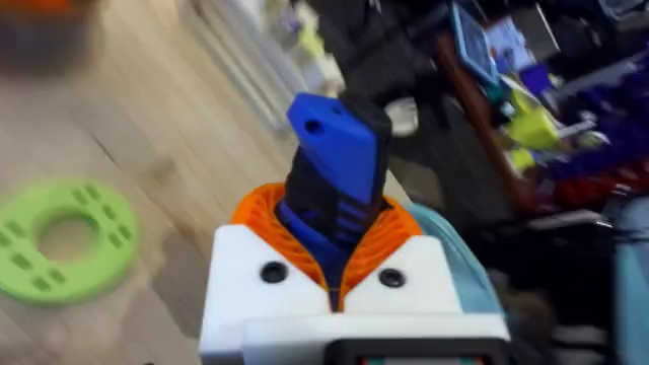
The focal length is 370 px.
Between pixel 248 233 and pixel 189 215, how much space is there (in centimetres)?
19.3

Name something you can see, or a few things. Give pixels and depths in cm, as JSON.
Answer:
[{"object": "bright blue chunky screwdriver", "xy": [335, 173], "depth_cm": 16.2}]

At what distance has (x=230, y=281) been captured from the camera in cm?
13.7

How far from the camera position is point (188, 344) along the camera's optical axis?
0.965 feet

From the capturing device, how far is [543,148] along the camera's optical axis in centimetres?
138.3

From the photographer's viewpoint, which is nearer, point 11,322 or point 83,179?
point 11,322

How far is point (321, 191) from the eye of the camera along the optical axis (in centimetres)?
16.6

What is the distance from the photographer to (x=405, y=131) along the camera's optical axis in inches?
17.32

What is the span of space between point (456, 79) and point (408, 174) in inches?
37.03

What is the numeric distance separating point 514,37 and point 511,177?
64.4 centimetres

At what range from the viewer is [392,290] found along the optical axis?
12.6 cm

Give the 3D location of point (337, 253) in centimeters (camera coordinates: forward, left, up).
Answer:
(17.2, -0.4, -3.6)

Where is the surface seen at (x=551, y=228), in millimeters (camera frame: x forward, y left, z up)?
(2245, -1346, -313)

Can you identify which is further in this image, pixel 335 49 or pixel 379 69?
pixel 379 69

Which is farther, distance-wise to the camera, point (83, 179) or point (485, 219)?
point (485, 219)

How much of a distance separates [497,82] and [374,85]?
1.118 m

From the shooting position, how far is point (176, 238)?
1.036 ft

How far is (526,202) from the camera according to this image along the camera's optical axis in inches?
50.70
